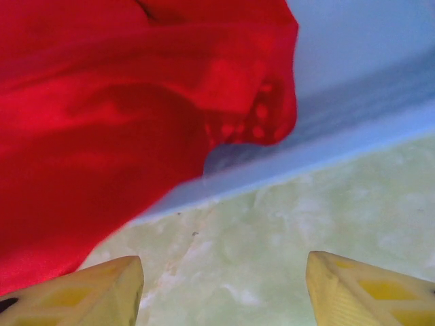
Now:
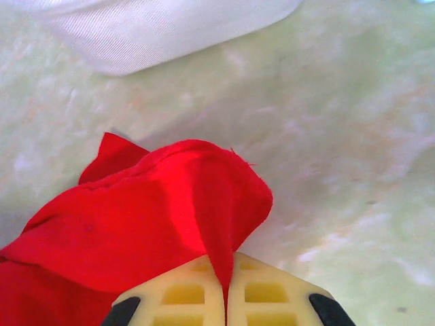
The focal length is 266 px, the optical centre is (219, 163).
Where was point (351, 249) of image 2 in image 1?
[184, 285]
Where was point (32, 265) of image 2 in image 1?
out of view
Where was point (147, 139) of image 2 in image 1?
out of view
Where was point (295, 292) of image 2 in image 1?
on the gripper
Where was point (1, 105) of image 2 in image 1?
out of view
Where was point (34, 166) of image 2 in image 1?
out of view
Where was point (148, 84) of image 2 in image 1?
out of view
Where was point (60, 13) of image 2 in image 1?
out of view
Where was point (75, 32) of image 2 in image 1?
out of view
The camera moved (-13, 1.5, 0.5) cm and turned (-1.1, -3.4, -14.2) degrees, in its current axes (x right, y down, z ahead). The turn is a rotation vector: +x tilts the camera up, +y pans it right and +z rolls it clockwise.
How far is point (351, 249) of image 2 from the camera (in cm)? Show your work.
Match in image 1: (184, 285)
Lens distortion: small
Without the rotation = (184, 285) rotated by (1.1, 3.4, 14.2) degrees = (172, 268)
Disparity in x = 172 - 351 = -179 px
Pixels from centre = 172 - 219 = -47 px
Depth = (focal length × move right - pixels from centre × move ahead) / disparity = (266 × (-13) - (-47) × 0.5) / (-179) = (-3458 - (-23.5)) / (-179) = -3434.5 / (-179) = 19.2 cm
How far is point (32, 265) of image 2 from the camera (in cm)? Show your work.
Match in image 1: out of view, so can't triangulate
Depth by eye ≈ 18.7 cm
